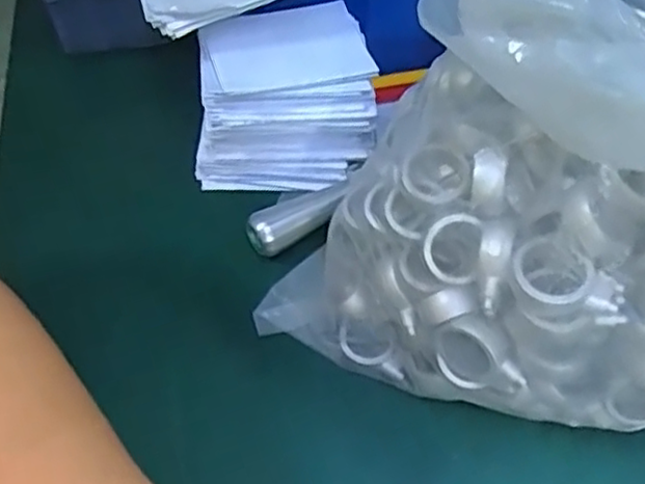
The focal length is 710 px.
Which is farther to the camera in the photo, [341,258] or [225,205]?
[225,205]

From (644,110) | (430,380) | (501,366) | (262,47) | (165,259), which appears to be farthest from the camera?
(165,259)

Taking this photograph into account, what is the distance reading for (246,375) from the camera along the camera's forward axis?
335 millimetres

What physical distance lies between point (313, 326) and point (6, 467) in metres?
0.140

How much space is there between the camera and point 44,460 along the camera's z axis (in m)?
0.234

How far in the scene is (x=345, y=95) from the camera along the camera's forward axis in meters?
0.329

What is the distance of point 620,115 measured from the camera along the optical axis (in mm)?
174

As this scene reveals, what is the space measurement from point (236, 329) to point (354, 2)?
0.177 meters

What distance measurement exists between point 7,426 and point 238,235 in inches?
6.30

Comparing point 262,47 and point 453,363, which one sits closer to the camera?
point 453,363

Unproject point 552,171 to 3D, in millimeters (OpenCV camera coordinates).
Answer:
(77, -24, 238)

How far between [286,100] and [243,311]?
104mm

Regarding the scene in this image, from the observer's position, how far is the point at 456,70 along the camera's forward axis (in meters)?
0.283

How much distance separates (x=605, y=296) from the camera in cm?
22.5

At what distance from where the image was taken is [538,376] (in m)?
0.250

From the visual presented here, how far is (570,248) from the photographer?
0.774 feet

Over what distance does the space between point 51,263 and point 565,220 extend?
261 mm

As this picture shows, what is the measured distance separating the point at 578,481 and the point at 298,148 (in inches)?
7.59

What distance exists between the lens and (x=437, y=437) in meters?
0.301

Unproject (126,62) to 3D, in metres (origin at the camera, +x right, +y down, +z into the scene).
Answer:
(-0.124, -0.113, 0.438)

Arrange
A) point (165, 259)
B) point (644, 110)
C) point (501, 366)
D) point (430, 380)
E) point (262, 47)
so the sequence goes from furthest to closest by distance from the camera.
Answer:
point (165, 259)
point (262, 47)
point (430, 380)
point (501, 366)
point (644, 110)

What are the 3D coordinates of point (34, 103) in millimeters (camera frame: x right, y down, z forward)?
(-170, -82, 411)

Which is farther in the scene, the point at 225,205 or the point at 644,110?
the point at 225,205
